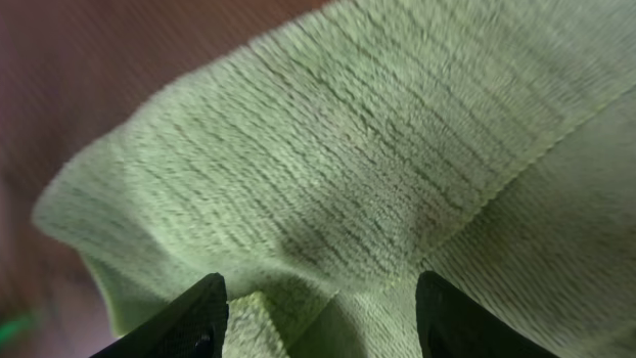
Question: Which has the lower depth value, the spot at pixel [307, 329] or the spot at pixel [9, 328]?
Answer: spot at pixel [307, 329]

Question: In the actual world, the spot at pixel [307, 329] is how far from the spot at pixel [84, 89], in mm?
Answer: 163

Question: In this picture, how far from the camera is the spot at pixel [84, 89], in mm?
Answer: 170

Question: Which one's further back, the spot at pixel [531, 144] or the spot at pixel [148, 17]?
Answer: spot at pixel [148, 17]

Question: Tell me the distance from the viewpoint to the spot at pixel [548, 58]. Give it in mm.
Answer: 101

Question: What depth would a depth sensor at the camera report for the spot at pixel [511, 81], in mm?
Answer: 105

